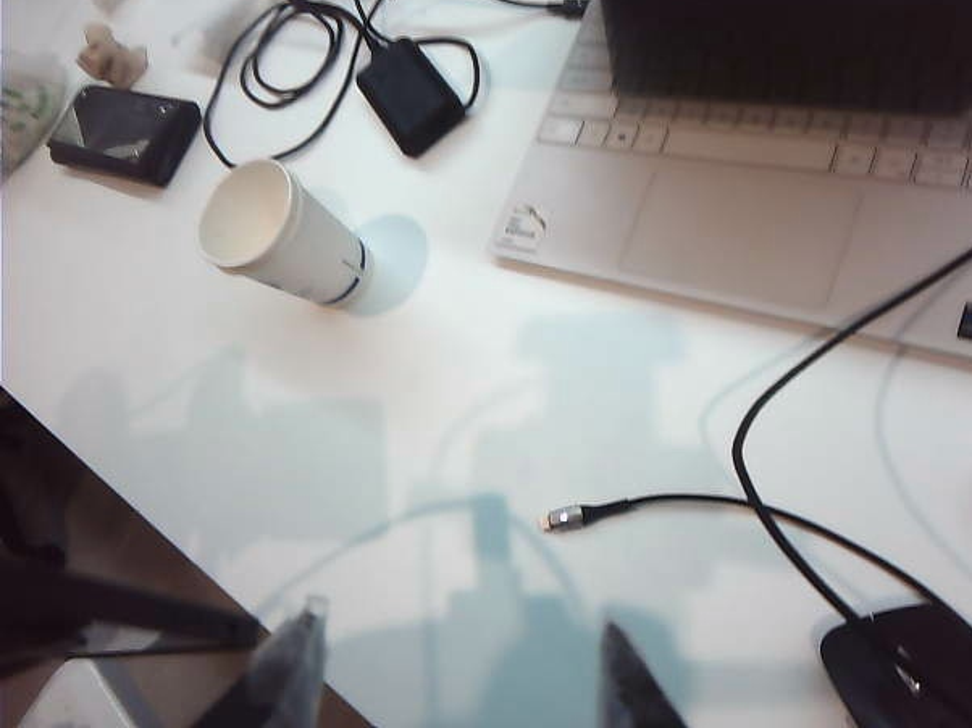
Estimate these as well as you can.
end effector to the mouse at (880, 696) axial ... 107 mm
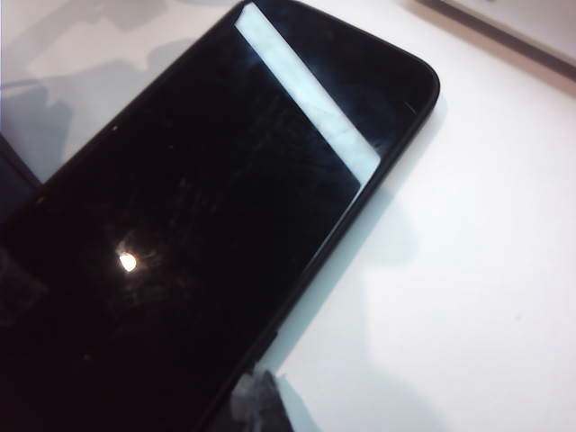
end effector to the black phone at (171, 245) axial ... 33 mm
